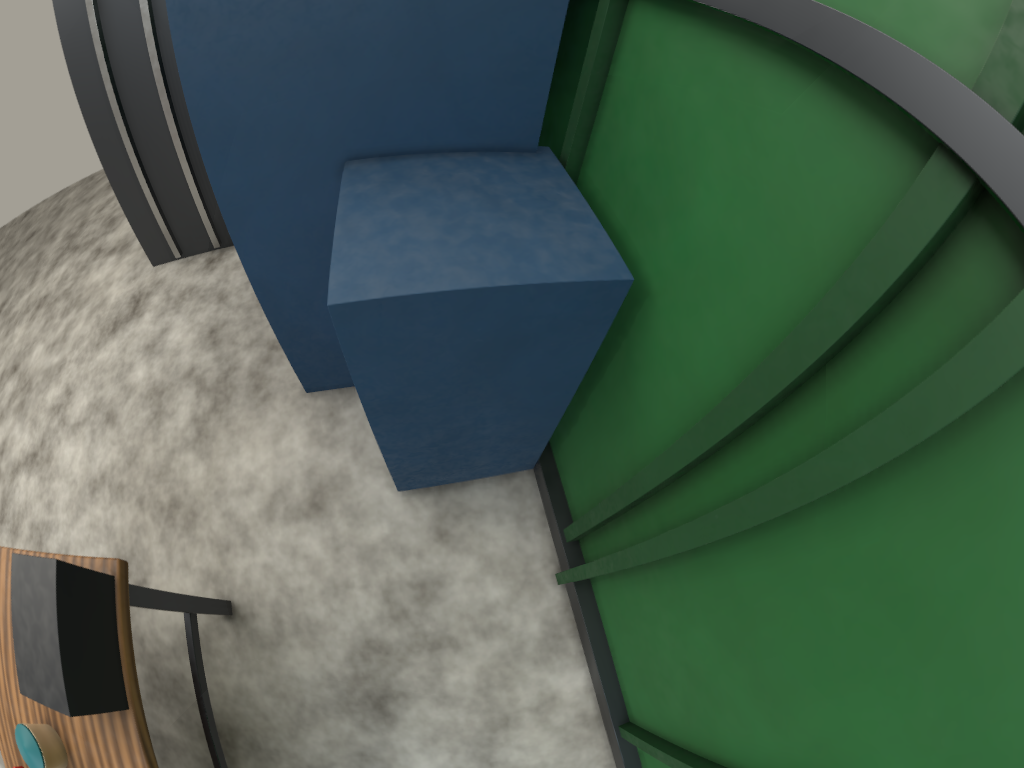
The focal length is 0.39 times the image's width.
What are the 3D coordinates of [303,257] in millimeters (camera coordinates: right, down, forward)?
(-676, -410, 1132)

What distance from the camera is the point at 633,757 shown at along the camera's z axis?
1018mm

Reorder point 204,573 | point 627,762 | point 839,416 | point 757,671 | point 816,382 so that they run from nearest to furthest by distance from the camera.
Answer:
point 839,416
point 816,382
point 757,671
point 627,762
point 204,573

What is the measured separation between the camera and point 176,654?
100.8 centimetres

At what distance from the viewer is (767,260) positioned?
51.4 cm

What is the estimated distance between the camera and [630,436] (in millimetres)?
1026

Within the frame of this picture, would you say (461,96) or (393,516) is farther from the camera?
(393,516)

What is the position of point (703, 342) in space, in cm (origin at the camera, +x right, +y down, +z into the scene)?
(36.6, -7.9, 70.2)

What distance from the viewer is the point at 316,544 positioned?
142.9 centimetres

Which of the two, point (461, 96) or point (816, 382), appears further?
point (461, 96)

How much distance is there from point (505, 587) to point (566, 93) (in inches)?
70.78

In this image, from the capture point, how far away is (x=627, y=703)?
1.128 metres

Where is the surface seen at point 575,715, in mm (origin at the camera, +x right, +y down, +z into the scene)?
(254, 1324, 1200)

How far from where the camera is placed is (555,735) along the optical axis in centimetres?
114.6

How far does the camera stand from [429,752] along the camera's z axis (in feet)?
3.446

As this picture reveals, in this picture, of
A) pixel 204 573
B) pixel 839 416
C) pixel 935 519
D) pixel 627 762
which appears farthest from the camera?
pixel 204 573

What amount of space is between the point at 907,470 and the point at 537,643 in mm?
1445

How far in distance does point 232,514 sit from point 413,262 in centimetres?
149.8

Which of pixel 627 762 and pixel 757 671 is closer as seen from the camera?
pixel 757 671

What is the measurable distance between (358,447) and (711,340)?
1.502 metres

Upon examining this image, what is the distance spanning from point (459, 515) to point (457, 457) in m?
0.343

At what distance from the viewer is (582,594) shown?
1377 mm

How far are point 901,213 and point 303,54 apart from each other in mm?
1124
